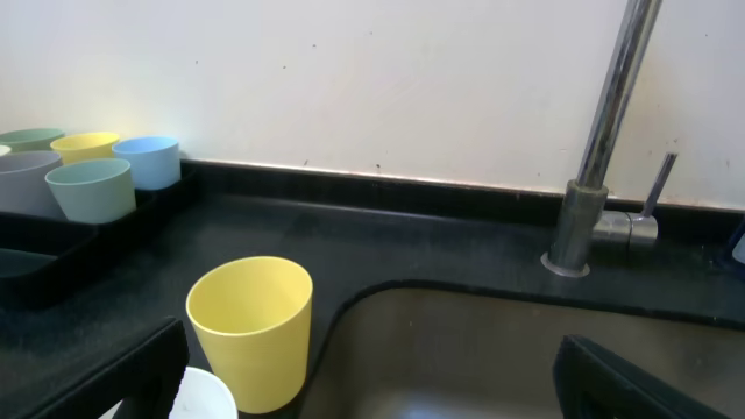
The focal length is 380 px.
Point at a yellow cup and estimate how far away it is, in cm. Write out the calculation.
Pixel: (249, 298)
Edge pixels: (234, 261), (292, 397)
Span in the image = sqrt((292 - 234)^2 + (397 - 261)^2) = 148 px
Physical span ≈ 10.3 cm
Distance from the camera = focal length * physical span / span in the image = 380 * 10.3 / 148 = 26.4 cm
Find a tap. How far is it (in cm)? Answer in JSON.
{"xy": [586, 225], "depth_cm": 38.1}
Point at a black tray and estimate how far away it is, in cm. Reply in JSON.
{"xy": [63, 267], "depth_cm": 34.8}
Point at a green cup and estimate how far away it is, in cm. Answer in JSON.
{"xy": [91, 184], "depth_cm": 38.6}
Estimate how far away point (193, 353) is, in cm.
30.9
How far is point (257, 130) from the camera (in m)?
0.529
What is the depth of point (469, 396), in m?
0.292
